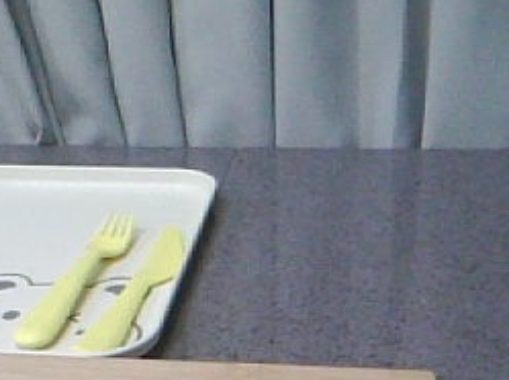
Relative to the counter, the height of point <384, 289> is 0 millimeters.
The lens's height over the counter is 251 millimeters.
